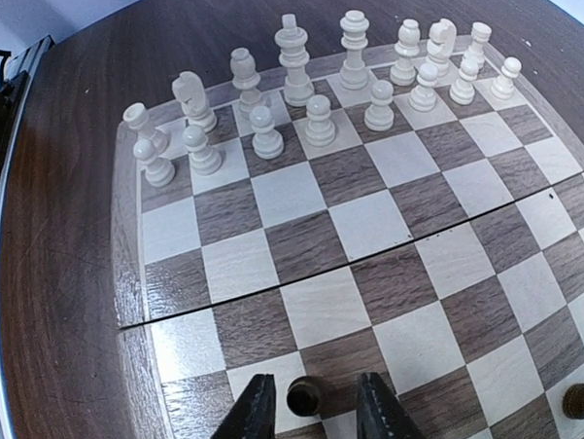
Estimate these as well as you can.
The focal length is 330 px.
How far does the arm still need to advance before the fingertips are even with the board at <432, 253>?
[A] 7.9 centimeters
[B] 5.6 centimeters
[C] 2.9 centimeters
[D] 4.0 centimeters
B
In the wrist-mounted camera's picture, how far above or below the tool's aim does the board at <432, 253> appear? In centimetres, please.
1.5 centimeters up
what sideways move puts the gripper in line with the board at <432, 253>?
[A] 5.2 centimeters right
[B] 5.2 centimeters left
A
